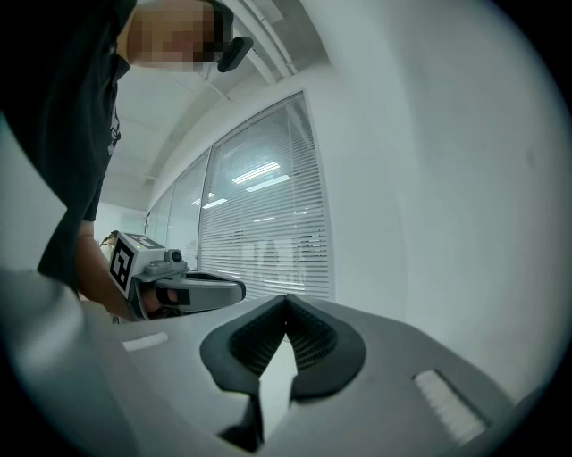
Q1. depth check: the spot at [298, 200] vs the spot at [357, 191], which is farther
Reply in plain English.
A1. The spot at [298, 200], I'd say.

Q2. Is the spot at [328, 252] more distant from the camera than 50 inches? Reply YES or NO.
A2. NO.

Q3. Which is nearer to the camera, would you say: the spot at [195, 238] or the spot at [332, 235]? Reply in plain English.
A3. The spot at [332, 235].

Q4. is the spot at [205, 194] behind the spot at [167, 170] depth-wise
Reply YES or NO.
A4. NO.

